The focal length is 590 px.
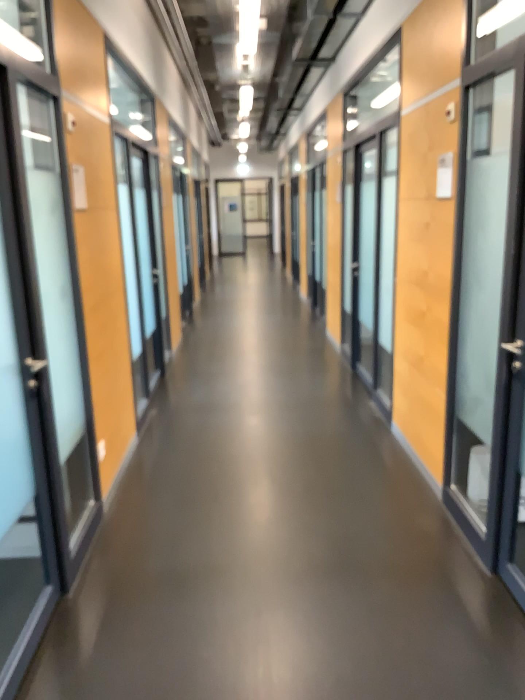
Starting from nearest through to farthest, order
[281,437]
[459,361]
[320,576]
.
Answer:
[320,576]
[459,361]
[281,437]

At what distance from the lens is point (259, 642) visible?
218cm

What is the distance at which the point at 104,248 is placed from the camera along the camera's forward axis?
3373 millimetres

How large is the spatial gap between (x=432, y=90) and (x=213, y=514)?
2.52 meters

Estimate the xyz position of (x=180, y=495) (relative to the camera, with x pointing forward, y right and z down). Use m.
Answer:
(3.31, -0.45, 0.85)

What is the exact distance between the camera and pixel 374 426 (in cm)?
425

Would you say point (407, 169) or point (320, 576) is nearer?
point (320, 576)

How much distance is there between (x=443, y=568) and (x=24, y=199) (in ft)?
7.45

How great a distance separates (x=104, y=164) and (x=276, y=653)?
8.92 ft

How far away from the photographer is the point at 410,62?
137 inches

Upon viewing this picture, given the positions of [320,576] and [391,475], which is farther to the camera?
[391,475]

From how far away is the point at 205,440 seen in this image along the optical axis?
13.4 feet

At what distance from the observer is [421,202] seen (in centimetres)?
332

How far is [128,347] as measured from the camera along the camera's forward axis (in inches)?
158

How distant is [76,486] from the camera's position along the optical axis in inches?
107

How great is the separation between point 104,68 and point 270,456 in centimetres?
257

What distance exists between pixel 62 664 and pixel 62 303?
4.73 feet

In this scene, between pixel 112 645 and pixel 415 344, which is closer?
pixel 112 645

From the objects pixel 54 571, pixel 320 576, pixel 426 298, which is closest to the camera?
pixel 54 571

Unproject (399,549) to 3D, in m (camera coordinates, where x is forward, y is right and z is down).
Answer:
(2.74, 0.64, 0.96)

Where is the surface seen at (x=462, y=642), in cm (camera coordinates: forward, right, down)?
(214, 73, 109)

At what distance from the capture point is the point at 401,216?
3.76m

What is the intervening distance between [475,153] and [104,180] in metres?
2.11
